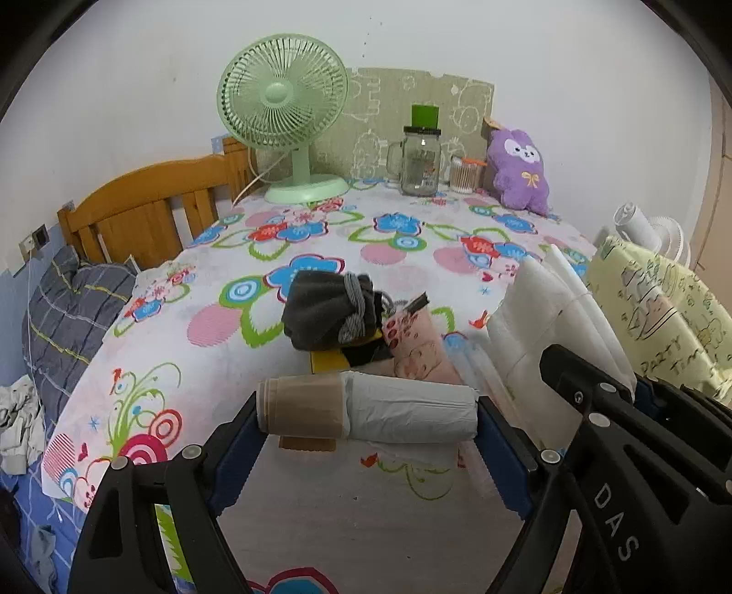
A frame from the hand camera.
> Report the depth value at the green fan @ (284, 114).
Roughly 33 centimeters from the viewpoint.
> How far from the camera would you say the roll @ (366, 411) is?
10 centimeters.
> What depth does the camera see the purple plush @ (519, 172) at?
46 centimeters or so.
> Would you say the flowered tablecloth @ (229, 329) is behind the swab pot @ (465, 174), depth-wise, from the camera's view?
nope
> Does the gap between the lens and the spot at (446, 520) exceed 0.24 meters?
nope
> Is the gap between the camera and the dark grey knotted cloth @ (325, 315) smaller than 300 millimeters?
yep
